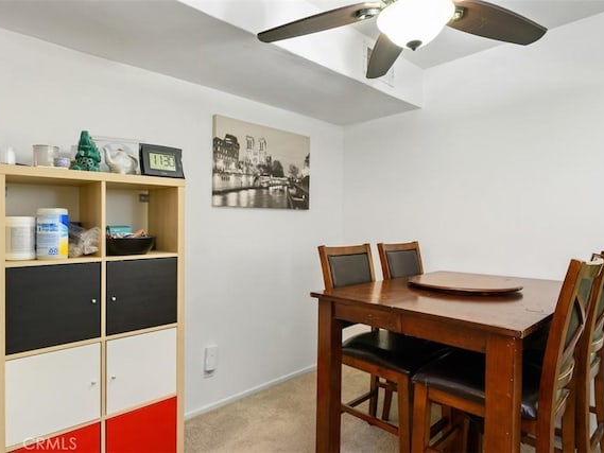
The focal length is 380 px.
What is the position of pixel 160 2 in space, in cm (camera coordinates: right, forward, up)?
(-55, 148, 88)

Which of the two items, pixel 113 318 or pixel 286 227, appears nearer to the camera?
pixel 113 318

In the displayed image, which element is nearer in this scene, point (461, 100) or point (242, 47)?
point (242, 47)

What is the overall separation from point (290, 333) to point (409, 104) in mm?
1958

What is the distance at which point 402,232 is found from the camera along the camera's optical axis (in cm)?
303

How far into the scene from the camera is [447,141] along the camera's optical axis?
2775 mm

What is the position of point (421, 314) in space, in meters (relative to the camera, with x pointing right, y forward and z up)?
(0.45, 1.45, -0.33)

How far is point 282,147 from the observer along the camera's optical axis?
2884 millimetres

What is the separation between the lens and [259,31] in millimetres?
1769

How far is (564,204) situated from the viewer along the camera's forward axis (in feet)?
7.44

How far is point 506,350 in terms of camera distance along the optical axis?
128 cm

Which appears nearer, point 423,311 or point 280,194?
point 423,311

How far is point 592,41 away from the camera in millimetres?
2180

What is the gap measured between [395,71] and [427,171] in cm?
76

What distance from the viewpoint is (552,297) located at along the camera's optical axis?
1774 millimetres

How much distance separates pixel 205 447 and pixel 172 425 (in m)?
0.37

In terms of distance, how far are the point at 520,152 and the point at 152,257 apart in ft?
7.42

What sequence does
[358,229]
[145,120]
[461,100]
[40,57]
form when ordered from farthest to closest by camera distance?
[358,229] > [461,100] > [145,120] > [40,57]

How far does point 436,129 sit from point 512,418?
6.82 ft

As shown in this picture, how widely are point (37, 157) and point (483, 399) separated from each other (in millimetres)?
1946

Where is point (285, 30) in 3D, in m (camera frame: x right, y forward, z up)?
(-0.07, 1.48, 0.77)

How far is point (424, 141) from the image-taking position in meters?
2.91

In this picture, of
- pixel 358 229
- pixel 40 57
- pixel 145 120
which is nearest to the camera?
pixel 40 57
